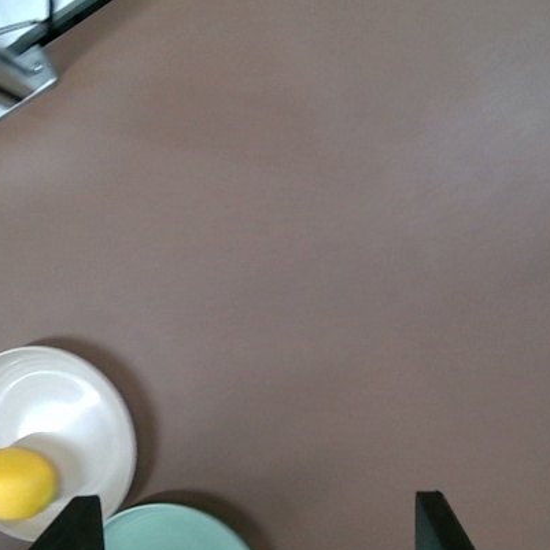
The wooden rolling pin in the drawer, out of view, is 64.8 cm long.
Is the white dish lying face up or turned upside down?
The white dish is lying face up.

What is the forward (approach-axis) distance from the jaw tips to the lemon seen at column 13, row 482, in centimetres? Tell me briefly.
30.2 centimeters or so.

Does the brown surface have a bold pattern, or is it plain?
The brown surface is plain, with just some soft shading and shine across it.

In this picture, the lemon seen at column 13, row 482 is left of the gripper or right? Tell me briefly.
Left, I think.

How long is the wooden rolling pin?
The wooden rolling pin is 64.8 cm long.

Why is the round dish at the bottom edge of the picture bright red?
It isn't red; it's pale mint green.

